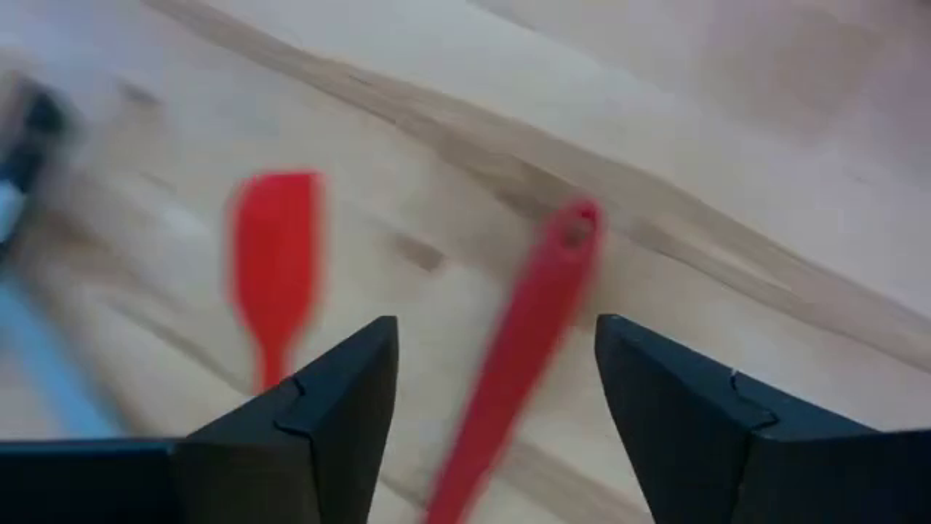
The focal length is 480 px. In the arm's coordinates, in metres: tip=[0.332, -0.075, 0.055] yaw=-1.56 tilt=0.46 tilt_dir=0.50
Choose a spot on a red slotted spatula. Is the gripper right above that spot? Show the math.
Red slotted spatula: pixel (522, 347)
Where the gripper would land: (530, 321)
Error right in the image ≈ -0.003 m
Error up in the image ≈ -0.009 m
Image right, in the arm's axes = (cos(yaw), sin(yaw)) = (cos(-1.56), sin(-1.56)) = (0.011, -1.000)
Image up, in the arm's axes = (-sin(yaw), cos(yaw)) = (1.000, 0.011)
Move = error right × image right + error up × image up = -0.003 × (0.011, -1.000) + (-0.009) × (1.000, 0.011) = (-0.009, 0.003) m
Target = tip + move = (0.332, -0.075) + (-0.009, 0.003) = (0.323, -0.072) m
Distance to move = √((-0.009)² + 0.003²) = 0.009 m
Lined up (within 0.02 m)? 0.009 < 0.02, so yes
